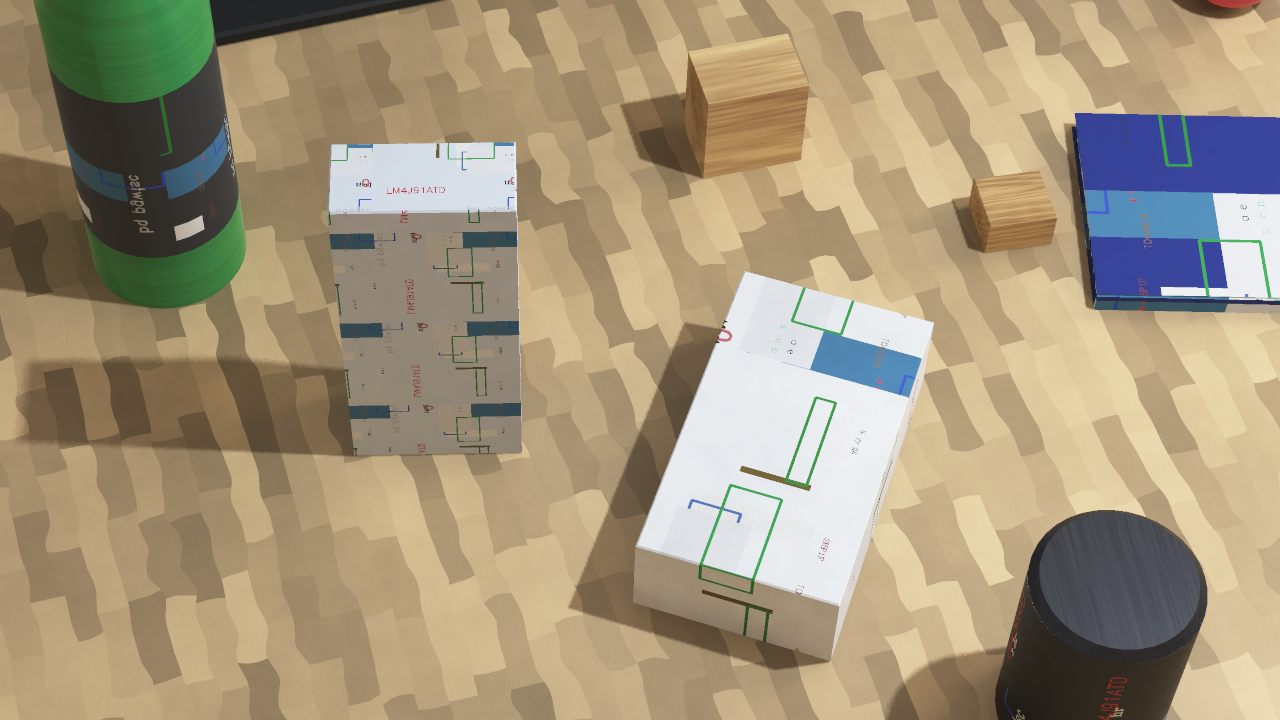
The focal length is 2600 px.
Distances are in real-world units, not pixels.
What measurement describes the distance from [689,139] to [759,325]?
167 millimetres

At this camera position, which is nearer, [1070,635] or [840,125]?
[1070,635]

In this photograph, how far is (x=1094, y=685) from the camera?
1067 mm

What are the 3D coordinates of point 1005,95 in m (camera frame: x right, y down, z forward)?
(0.193, -0.140, 1.376)

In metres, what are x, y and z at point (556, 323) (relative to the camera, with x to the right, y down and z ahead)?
(-0.041, -0.018, 1.279)

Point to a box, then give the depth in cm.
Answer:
(782, 465), 117.2 cm

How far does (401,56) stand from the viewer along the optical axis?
1382 millimetres

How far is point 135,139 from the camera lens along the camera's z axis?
117.8 cm

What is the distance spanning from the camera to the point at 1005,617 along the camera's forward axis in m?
1.185

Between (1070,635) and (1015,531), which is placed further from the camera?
(1015,531)

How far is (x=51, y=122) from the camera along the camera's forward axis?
1.349 meters

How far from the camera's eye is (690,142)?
134.9 cm

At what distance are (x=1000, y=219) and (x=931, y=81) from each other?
0.383 feet

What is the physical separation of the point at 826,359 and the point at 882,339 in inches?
1.16

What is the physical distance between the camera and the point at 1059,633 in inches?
41.59

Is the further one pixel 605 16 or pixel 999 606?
pixel 605 16

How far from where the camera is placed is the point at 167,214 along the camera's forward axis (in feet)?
4.012

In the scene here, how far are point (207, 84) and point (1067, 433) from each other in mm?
437
